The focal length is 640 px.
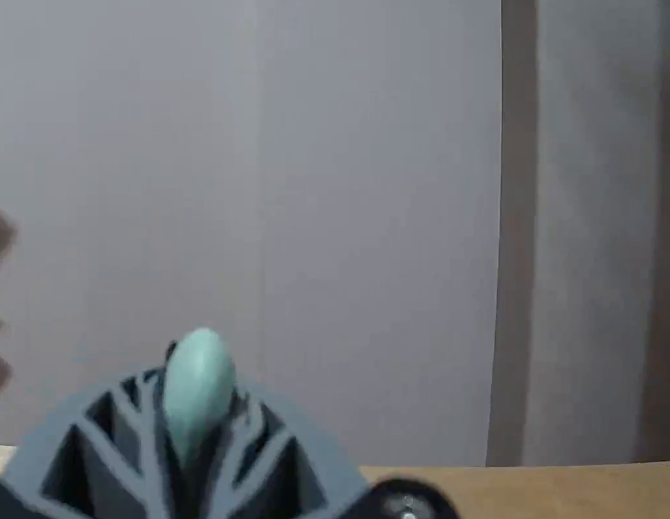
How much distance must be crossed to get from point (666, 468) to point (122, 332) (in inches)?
52.47

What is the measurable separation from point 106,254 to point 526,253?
1.035m

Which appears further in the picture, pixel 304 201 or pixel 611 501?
pixel 304 201

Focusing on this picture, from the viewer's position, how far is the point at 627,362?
170.6cm

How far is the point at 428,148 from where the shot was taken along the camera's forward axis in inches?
54.84

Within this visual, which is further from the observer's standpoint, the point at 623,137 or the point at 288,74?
the point at 623,137

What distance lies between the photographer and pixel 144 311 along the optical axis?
5.146 feet

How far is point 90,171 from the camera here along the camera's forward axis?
1.503 meters

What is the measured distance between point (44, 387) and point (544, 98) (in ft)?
4.773

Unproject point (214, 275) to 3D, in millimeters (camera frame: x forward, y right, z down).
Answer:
(1571, -287, 47)

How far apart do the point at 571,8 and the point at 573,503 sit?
1434mm

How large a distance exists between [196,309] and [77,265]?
0.327 meters

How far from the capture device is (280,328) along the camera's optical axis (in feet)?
4.665

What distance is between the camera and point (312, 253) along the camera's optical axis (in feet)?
4.604

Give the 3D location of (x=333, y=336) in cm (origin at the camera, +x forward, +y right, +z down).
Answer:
(143.5, 0.3, 17.3)

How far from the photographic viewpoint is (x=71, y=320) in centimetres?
155.5

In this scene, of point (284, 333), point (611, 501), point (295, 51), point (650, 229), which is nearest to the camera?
point (611, 501)

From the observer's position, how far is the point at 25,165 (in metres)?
1.484

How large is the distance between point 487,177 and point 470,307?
282mm

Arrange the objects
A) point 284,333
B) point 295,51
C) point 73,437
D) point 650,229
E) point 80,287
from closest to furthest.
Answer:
1. point 73,437
2. point 295,51
3. point 284,333
4. point 80,287
5. point 650,229

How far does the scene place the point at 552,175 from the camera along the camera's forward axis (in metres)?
1.621

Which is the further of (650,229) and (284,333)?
(650,229)

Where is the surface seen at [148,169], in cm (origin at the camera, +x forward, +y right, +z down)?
(151.7, -44.6, -21.5)
